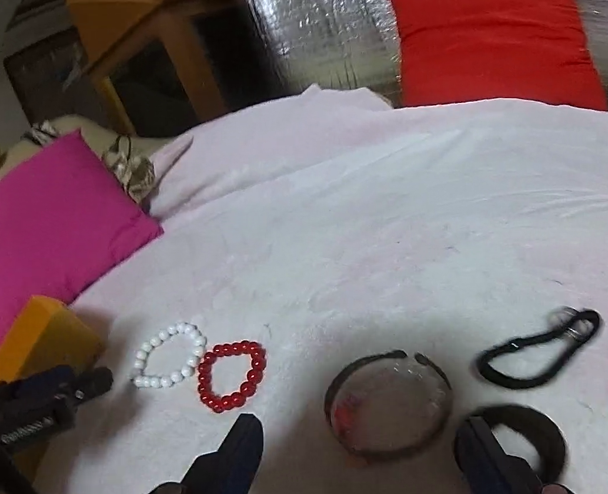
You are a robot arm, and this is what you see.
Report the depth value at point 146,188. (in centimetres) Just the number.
63.4
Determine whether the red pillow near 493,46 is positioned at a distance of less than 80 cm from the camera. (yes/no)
yes
